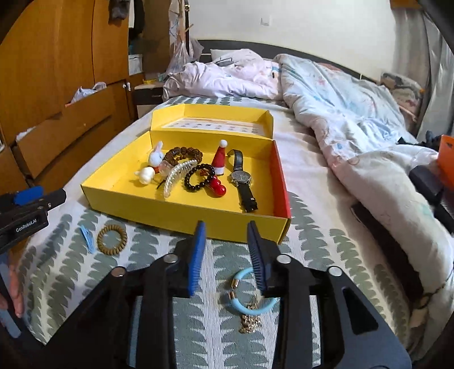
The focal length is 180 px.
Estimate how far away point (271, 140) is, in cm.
39.2
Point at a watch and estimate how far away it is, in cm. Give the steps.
Pixel: (240, 178)
Endpoints: (233, 183), (251, 176)
Size in the image = √((251 - 233)² + (183 - 176)²) = 19 px
Physical size ≈ 3.7 cm
Distance from the camera = focal length · physical size / size in the image = 180 · 3.7 / 19 = 35.1 cm
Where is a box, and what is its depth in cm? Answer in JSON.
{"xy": [119, 185], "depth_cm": 31.6}
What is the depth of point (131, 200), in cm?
21.6
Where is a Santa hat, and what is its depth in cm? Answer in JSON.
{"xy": [218, 163], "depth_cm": 32.2}
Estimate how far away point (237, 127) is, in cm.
47.7
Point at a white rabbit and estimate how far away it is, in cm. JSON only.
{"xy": [145, 174], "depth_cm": 29.7}
